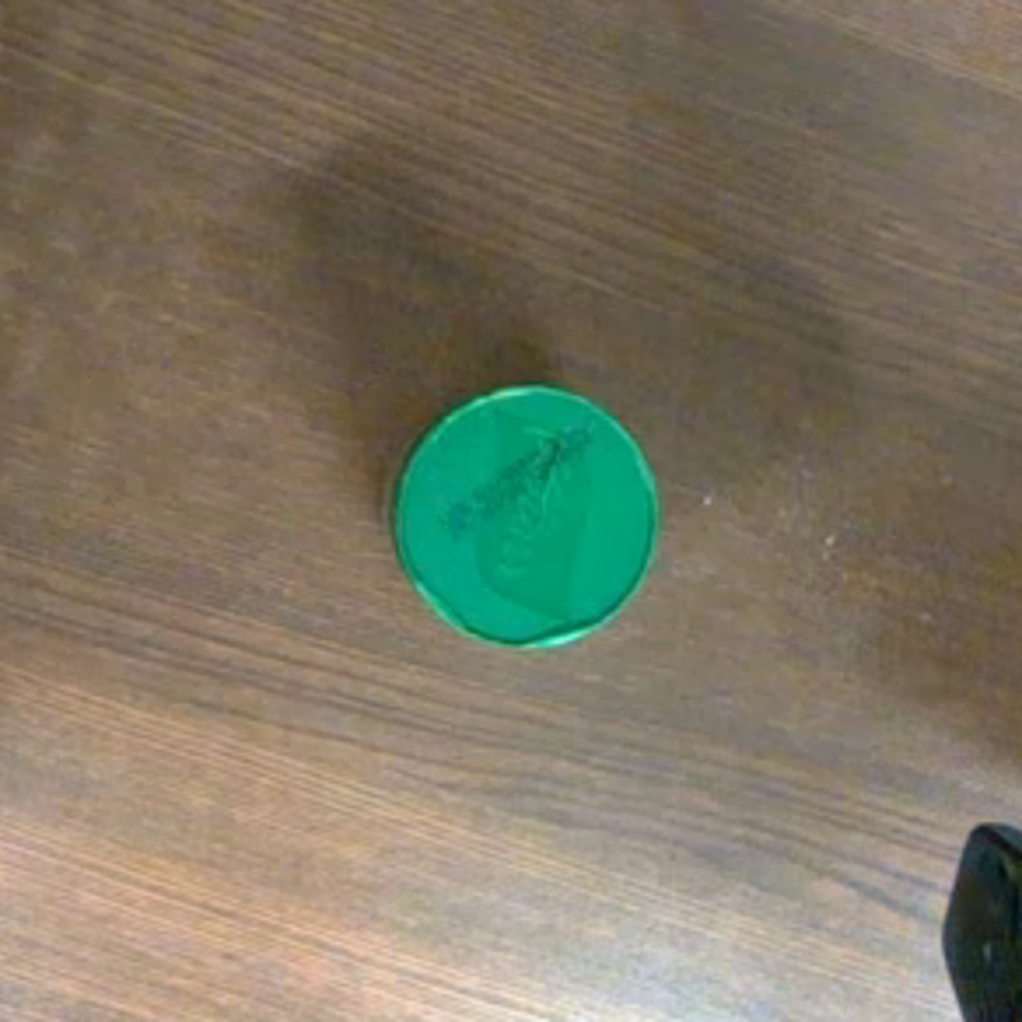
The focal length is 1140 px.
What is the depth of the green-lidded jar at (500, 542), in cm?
28.5
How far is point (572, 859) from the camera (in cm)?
37.0
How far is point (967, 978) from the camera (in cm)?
9.2
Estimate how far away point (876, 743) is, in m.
0.373
